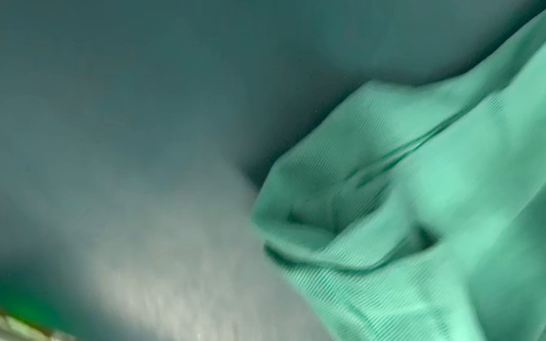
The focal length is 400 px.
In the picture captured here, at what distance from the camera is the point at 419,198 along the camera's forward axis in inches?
8.12

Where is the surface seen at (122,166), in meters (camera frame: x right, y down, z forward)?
(-0.064, 0.000, 0.205)

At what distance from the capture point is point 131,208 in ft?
0.68

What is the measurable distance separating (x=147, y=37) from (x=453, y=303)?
6.99 inches

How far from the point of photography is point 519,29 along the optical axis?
22.6 centimetres

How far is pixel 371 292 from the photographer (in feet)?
0.58

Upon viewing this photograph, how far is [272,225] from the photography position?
0.21 meters

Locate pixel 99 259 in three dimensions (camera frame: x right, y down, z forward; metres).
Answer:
(-0.077, 0.040, 0.209)

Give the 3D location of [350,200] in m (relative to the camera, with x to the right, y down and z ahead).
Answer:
(0.041, 0.015, 0.205)

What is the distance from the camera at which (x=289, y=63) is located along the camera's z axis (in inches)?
8.30

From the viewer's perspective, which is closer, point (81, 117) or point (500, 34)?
point (81, 117)

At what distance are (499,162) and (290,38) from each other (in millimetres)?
137

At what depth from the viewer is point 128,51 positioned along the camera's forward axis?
19.9 centimetres

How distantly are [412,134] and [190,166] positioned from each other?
11.3cm

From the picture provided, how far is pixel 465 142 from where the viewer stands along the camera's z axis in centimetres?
21.4

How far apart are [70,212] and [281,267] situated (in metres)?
0.10

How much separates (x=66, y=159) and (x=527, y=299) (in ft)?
0.89

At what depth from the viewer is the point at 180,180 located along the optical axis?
0.689 ft

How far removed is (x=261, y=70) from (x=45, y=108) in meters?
0.09

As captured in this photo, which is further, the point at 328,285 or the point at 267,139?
the point at 267,139
